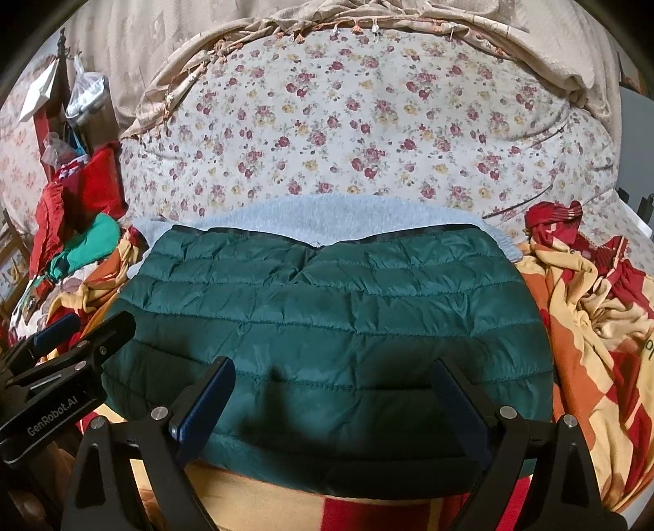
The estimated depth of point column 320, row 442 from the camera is 12 centimetres.
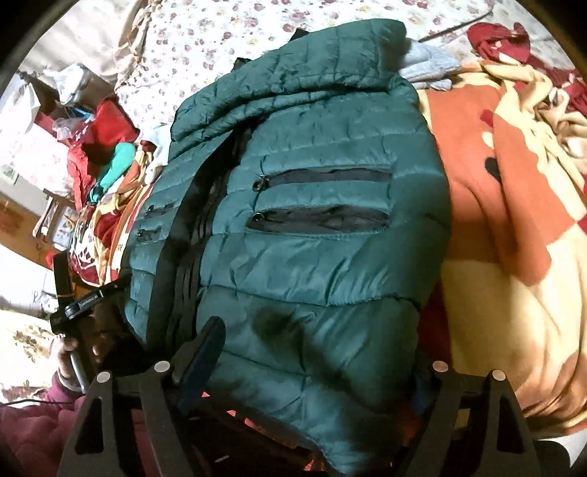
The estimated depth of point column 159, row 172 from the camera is 46 centimetres.
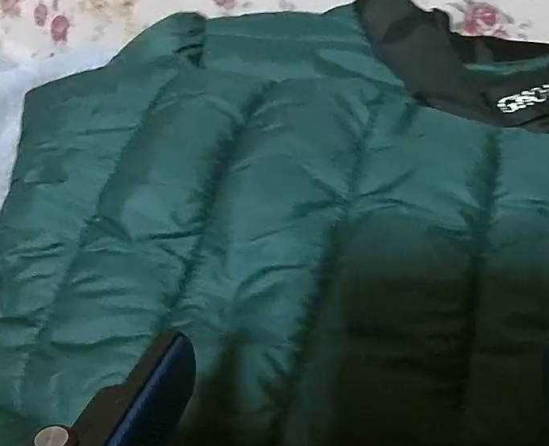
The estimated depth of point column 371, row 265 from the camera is 16 centimetres.
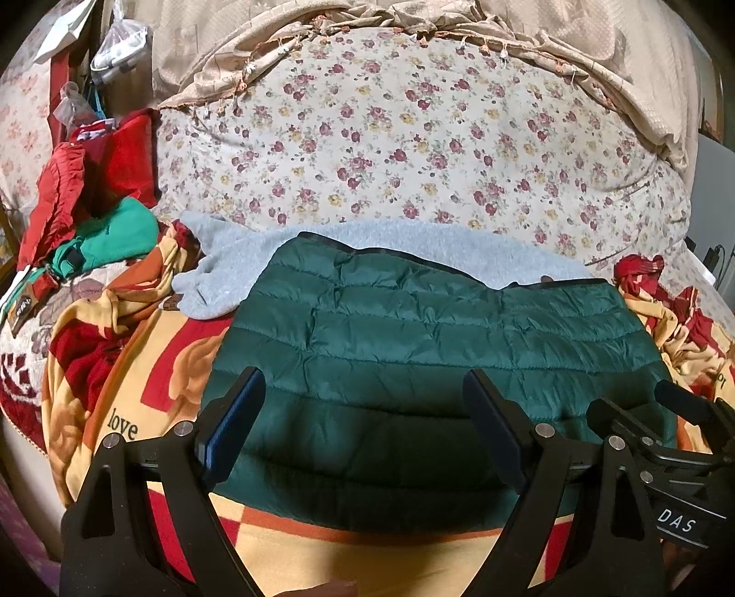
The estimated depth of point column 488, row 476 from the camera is 13 centimetres.
